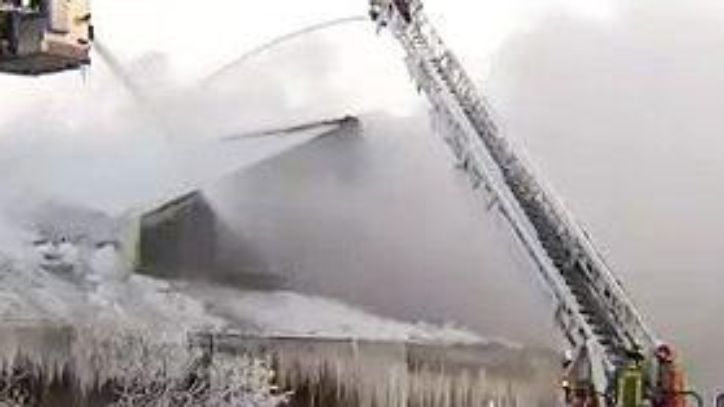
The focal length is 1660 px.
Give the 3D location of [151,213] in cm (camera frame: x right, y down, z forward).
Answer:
(-439, 22, 3473)

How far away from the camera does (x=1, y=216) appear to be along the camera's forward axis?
36388 mm

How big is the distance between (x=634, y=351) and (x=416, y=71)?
5355 mm

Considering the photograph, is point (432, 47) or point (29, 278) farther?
point (29, 278)

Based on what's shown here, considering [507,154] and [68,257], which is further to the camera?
[68,257]

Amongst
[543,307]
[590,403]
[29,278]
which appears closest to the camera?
[590,403]

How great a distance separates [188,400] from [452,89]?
843cm

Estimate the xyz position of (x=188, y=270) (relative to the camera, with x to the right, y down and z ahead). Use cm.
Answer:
(-359, 139, 3435)

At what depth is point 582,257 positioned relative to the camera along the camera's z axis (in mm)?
23876

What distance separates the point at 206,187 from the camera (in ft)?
116

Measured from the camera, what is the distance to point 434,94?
81.0ft

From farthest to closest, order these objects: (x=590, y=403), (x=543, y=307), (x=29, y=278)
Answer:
(x=29, y=278)
(x=543, y=307)
(x=590, y=403)

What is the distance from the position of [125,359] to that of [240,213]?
21.7 feet

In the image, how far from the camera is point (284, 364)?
30538 mm

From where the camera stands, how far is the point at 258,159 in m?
35.6

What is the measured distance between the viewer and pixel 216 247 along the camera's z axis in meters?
34.8

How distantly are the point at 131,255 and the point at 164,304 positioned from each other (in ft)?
8.88

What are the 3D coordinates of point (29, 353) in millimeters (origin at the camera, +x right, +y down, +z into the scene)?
(-5769, 2614, 28847)

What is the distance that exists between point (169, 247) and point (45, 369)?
5.95 meters

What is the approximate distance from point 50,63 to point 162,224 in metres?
18.6

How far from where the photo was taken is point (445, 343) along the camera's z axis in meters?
31.9

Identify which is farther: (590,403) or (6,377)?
(6,377)

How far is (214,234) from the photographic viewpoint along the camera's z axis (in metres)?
34.9
